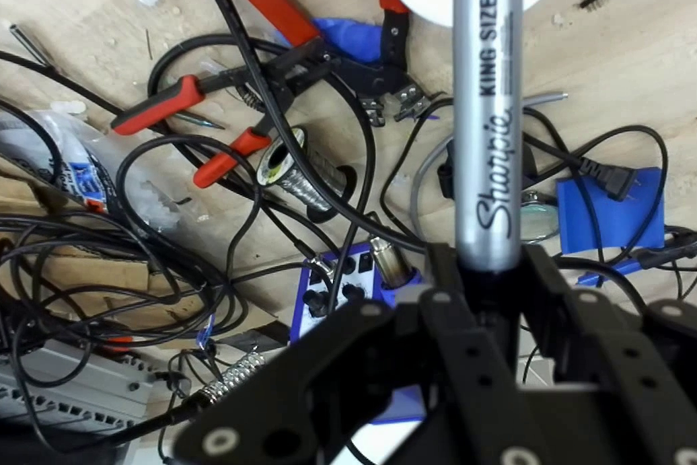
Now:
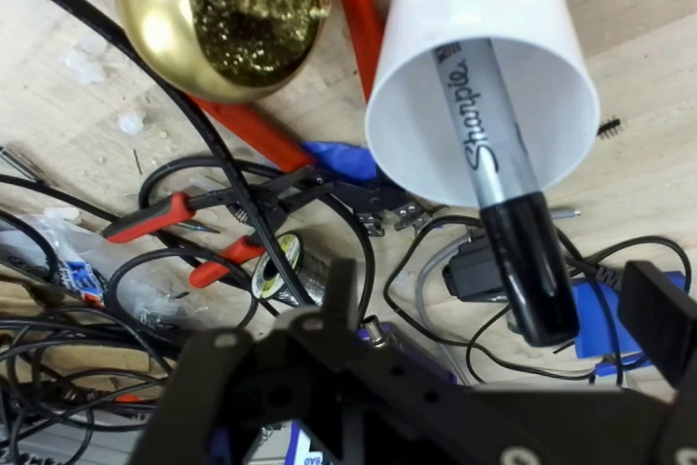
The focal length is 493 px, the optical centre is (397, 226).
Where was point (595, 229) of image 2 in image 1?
[582, 119]
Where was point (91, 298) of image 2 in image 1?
[94, 203]
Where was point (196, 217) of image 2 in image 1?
[203, 106]
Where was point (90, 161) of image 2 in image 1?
[101, 44]
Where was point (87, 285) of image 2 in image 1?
[90, 189]
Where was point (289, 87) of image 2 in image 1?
out of view
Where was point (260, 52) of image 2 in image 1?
out of view
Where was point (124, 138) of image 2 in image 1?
[138, 15]
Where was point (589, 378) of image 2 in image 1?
hidden
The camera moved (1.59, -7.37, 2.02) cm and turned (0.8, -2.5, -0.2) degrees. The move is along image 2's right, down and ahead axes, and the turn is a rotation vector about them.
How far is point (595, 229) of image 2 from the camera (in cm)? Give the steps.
Same point in image 1: (582, 119)
Lens distortion: small
Corrected for the turn = (582, 119) rotated by (-0.8, 2.5, 0.2) degrees = (607, 125)
Disparity in y = 125 - 229 = -104 px
Pixels from centre = 125 - 226 = -101 px
Depth = (focal length * move down - pixels from centre * move ahead) / disparity = (493 * (-7.37) - (-101) * 2.02) / (-104) = (-3633.41 - (-204.02)) / (-104) = -3429.39 / (-104) = 33.0 cm
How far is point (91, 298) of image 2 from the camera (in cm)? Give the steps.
Same point in image 1: (94, 203)
Lens distortion: small
Corrected for the turn = (94, 203) rotated by (-0.8, 2.5, 0.2) degrees = (123, 209)
Disparity in y = 209 - 298 = -89 px
Pixels from centre = 209 - 226 = -17 px
Depth = (focal length * move down - pixels from centre * move ahead) / disparity = (493 * (-7.37) - (-17) * 2.02) / (-89) = (-3633.41 - (-34.34)) / (-89) = -3599.07 / (-89) = 40.4 cm
